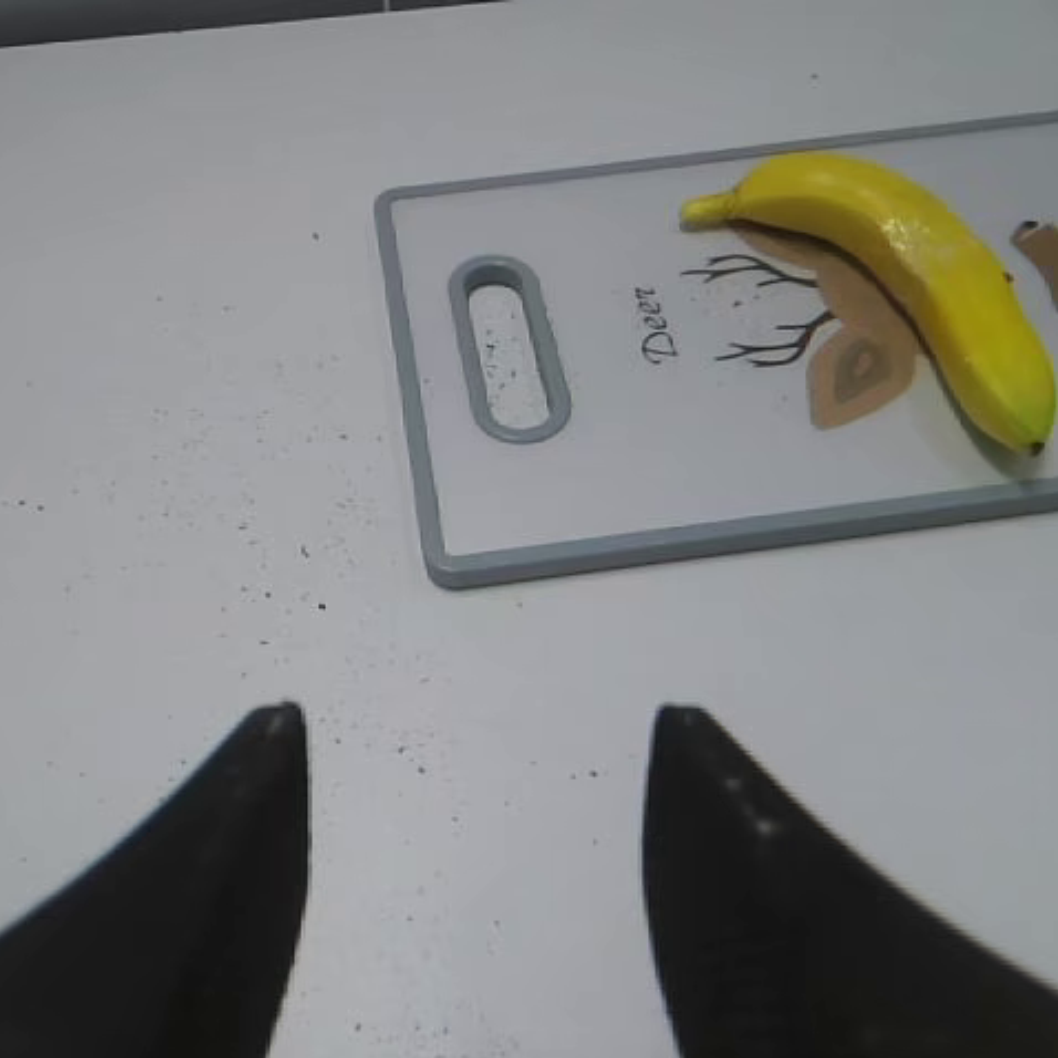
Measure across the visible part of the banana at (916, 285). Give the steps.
Physical size ≈ 15.3 cm
Opposite edges: (750, 172), (1054, 378)
Size in pixels = √((1054 − 750)² + (378 − 172)²) = 367 px
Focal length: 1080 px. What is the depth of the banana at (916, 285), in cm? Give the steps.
Depth = focal length × physical size ÷ size in pixels = 1080 × 15.3 ÷ 367 = 45.0 cm
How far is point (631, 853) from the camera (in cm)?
32.7
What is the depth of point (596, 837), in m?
0.331
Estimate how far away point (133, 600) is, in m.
0.388
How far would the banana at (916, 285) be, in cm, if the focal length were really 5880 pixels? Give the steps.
Depth = focal length × physical size ÷ size in pixels = 5880 × 15.3 ÷ 367 = 245.1 cm
